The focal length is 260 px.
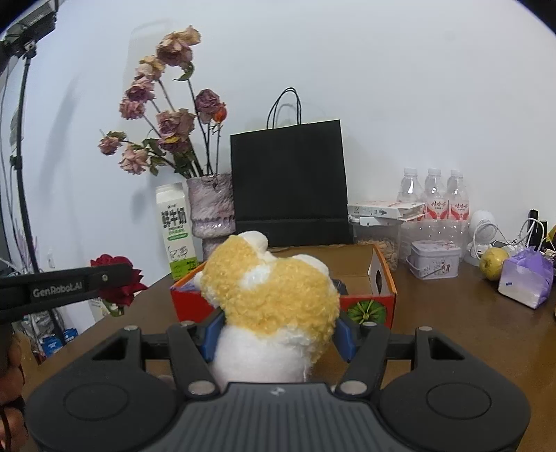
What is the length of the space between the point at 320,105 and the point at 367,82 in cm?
13.9

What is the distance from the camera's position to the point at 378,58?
47.6 centimetres

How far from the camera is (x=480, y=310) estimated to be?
0.330 m

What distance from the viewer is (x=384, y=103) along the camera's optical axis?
0.515 meters

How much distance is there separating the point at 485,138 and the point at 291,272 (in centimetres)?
68.9

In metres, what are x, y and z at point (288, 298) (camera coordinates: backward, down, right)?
(-0.113, 0.021, 0.004)

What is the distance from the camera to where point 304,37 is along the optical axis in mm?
502

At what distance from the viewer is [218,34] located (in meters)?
0.548

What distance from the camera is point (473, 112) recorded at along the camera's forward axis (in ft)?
1.460

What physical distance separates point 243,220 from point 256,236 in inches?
17.15

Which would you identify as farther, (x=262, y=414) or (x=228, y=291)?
(x=228, y=291)

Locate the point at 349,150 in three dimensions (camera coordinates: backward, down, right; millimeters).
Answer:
(-578, -245, 172)

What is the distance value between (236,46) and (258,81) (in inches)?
5.71

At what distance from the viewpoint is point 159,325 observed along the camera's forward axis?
1.332 feet

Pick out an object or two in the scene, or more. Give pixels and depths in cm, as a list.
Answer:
- table (452, 331): 30.2 cm
- yellow-and-white plush toy (274, 299): 11.5 cm

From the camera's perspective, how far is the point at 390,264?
529 millimetres

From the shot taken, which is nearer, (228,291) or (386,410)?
(386,410)

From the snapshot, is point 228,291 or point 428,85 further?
point 428,85
